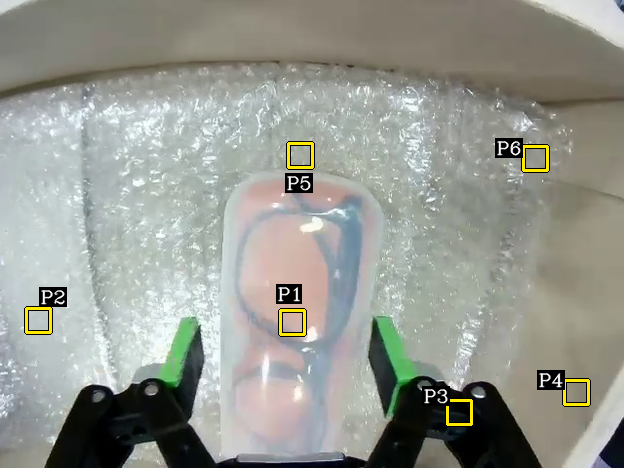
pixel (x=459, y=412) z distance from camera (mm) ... 87
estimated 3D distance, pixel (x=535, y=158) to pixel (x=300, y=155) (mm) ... 103
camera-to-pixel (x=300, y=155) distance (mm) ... 137
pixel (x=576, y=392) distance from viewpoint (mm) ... 98
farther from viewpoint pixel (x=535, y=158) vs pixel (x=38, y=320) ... pixel (x=38, y=320)
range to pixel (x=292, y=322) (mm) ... 150
